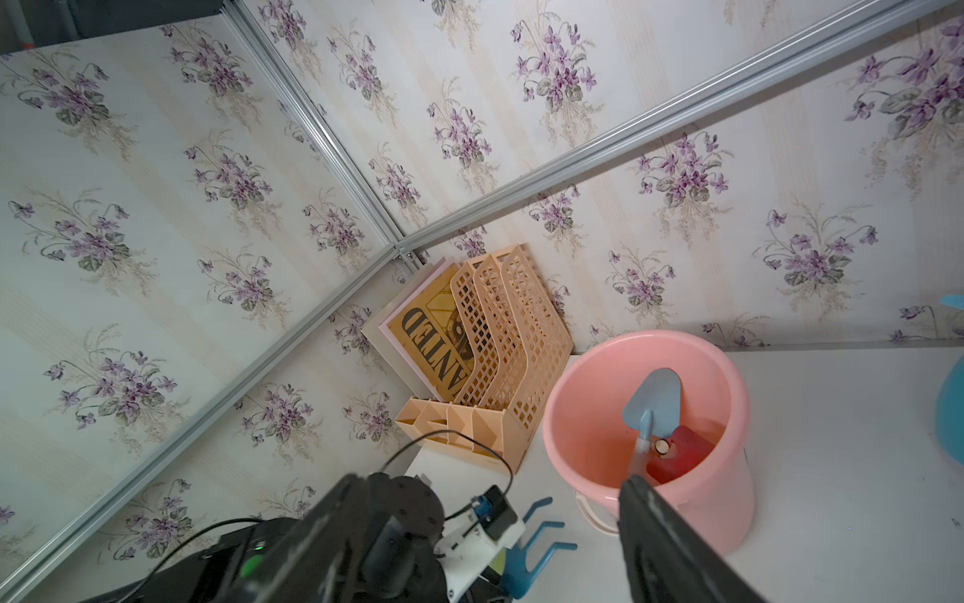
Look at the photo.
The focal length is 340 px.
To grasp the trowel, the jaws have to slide right.
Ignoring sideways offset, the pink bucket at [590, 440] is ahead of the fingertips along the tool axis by 276 mm.
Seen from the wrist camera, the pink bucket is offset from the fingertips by 142 mm right.
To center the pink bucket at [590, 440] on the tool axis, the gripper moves 142 mm right and 284 mm down.
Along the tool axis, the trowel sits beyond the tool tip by 274 mm.
